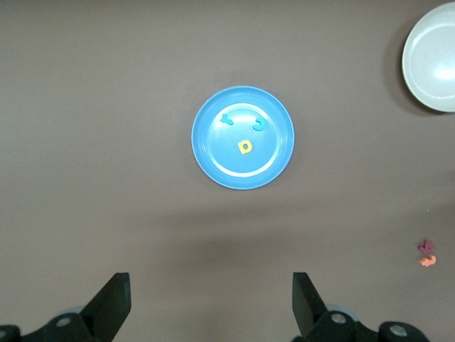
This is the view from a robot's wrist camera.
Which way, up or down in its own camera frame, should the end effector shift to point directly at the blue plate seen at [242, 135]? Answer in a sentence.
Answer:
To be aimed dead at the blue plate, I should move in my camera view up.
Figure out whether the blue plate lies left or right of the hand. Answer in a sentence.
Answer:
For alignment with the blue plate, the direction of travel is right.
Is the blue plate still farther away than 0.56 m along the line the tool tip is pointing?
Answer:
no
